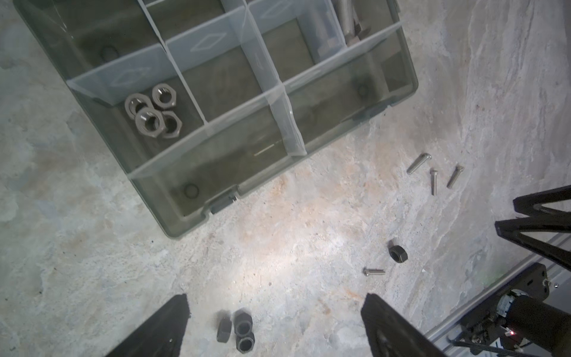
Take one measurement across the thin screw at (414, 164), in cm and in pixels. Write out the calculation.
Real size ≈ 4.1 cm
Opposite edges: (406, 171), (429, 154)
Size in pixels = √((429 − 406)² + (171 − 154)²) = 29 px
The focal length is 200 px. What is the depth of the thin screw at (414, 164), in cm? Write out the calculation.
Depth = focal length × real size ÷ size in pixels = 200 × 4.1 ÷ 29 = 28.3 cm
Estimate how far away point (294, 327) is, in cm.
27.2
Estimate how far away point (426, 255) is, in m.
0.319
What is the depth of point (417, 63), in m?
0.278
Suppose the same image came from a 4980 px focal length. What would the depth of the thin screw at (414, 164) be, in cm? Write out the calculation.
Depth = focal length × real size ÷ size in pixels = 4980 × 4.1 ÷ 29 = 704.1 cm
